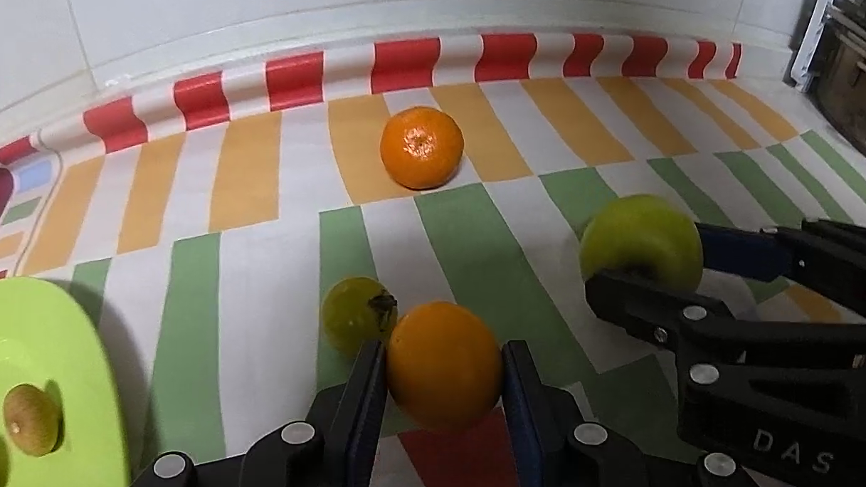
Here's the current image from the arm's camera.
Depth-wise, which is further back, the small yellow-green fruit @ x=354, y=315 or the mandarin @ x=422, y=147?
mandarin

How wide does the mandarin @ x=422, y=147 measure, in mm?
41

